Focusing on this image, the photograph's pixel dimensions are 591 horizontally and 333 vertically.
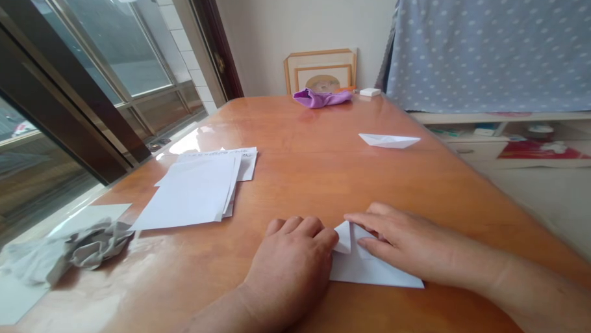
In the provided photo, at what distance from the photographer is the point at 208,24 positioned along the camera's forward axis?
95.1cm

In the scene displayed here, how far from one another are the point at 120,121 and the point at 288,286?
0.733 meters

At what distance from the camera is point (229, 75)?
46.61 inches

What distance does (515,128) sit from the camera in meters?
1.465

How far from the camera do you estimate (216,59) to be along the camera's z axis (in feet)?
3.584

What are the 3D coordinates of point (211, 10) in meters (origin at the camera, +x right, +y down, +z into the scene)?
(-0.427, -1.053, 0.926)

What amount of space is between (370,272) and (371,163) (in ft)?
0.928

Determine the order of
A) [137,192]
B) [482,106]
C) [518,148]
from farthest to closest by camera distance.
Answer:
[518,148] → [482,106] → [137,192]

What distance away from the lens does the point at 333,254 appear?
0.291 m

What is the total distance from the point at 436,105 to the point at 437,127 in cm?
24.6

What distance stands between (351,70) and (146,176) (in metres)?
1.410

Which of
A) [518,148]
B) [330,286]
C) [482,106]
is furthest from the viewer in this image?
[518,148]

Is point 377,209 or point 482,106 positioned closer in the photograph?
point 377,209

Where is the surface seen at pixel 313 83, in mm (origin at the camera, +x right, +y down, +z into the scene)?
(125, -773, 1370)

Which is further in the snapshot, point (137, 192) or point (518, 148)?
point (518, 148)

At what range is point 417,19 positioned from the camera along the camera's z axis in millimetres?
887

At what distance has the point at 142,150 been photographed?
2.246 ft

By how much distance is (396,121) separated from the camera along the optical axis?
70.7 centimetres

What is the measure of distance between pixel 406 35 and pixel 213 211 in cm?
133.5

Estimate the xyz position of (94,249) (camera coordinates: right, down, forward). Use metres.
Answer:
(-0.299, 0.160, 0.327)

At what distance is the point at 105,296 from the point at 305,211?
29.4cm

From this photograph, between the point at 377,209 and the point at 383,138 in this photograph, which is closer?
the point at 377,209

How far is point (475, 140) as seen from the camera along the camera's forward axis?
1335mm
